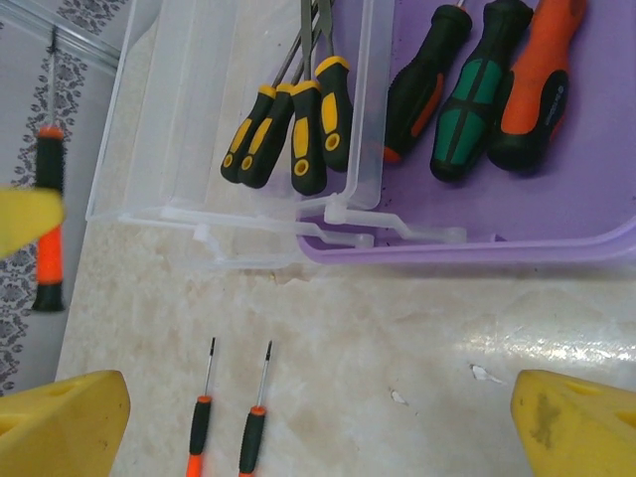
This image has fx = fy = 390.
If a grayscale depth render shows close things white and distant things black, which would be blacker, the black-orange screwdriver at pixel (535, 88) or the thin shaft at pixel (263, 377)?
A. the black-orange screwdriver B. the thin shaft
B. the thin shaft
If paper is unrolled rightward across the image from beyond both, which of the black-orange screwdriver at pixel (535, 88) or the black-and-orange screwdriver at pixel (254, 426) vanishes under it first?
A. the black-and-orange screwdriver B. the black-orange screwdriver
A. the black-and-orange screwdriver
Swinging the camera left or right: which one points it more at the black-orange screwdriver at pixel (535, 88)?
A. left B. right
B. right
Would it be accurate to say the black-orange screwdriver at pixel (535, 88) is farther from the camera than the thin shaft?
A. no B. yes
A. no
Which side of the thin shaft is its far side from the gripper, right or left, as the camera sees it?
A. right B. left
B. left
